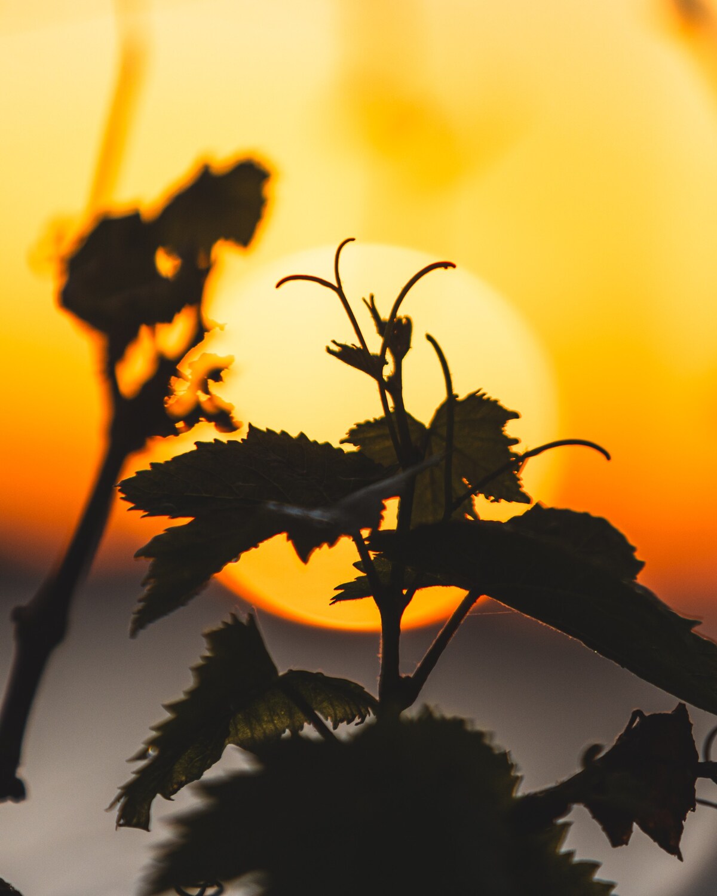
Question: How far is the vine leaf @ (248,507) from where the picture was taken? Tell me briefly.
Answer: I'd say 11.4 inches.

Question: How long do you think the vine leaf @ (248,507) is? Tell me briefly.
Answer: It's about 3.3 inches long.

